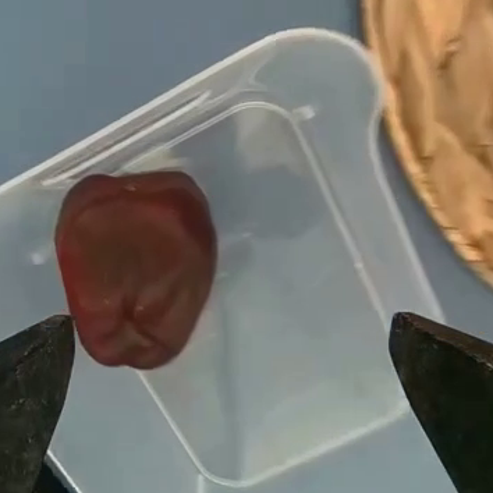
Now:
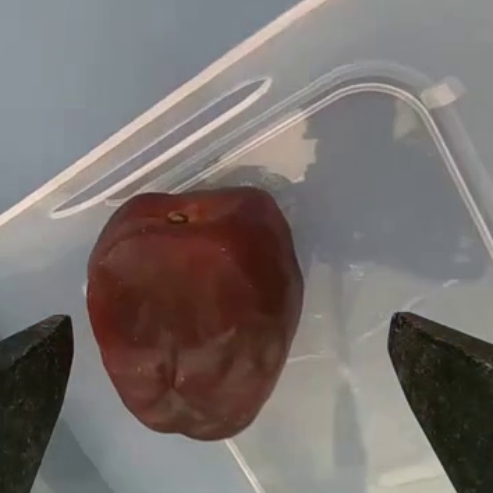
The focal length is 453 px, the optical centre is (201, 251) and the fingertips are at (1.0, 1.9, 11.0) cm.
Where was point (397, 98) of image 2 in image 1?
[276, 113]
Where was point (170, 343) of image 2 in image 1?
[132, 281]
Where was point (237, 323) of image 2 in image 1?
[182, 263]
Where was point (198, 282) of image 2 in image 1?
[152, 234]
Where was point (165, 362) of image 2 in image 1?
[126, 295]
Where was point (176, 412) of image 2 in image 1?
[128, 343]
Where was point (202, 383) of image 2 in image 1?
[155, 312]
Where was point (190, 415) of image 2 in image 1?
[140, 344]
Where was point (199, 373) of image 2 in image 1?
[154, 303]
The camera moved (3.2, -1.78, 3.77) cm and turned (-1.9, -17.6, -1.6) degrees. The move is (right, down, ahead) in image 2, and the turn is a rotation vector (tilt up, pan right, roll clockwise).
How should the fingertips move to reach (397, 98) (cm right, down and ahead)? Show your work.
Same point in image 1: (276, 113)
Lens distortion: small
Without the rotation = (276, 113) rotated by (1.9, 17.6, 1.6) degrees = (438, 85)
Disparity in x = 438 - 397 = 41 px
Pixels from centre = 438 - 201 = 237 px
Depth = (focal length * move right - pixels from centre * move ahead) / disparity = (453 * 3.2 - 237 * 3.77) / 41 = (1449.6 - 893.49) / 41 = 556.11 / 41 = 13.6 cm
Right of the camera = (x - centre x) * depth / focal length = (397 - 201) * 13.6 / 453 = 5.9 cm
Down from the camera = (y - centre y) * depth / focal length = (98 - 251) * 13.6 / 453 = -4.6 cm
Offset = (right, down, depth) - fingertips = (5.9, -4.6, 13.6) - (1.0, 1.9, 11.0) = (4.9, -6.5, 2.6) cm
If I closed now, would that point be between the fingertips? no
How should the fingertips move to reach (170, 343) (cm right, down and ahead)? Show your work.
Same point in image 1: (132, 281)
Lens distortion: small
Without the rotation = (132, 281) rotated by (1.9, 17.6, 1.6) degrees = (272, 266)
Disparity in x = 272 - 170 = 102 px
Pixels from centre = 272 - 201 = 71 px
Depth = (focal length * move right - pixels from centre * move ahead) / disparity = (453 * 3.2 - 71 * 3.77) / 102 = (1449.6 - 267.67) / 102 = 1181.93 / 102 = 11.6 cm
Right of the camera = (x - centre x) * depth / focal length = (170 - 201) * 11.6 / 453 = -0.8 cm
Down from the camera = (y - centre y) * depth / focal length = (343 - 251) * 11.6 / 453 = 2.4 cm
Offset = (right, down, depth) - fingertips = (-0.8, 2.4, 11.6) - (1.0, 1.9, 11.0) = (-1.8, 0.5, 0.6) cm
If I closed now, would that point be between the fingertips? yes
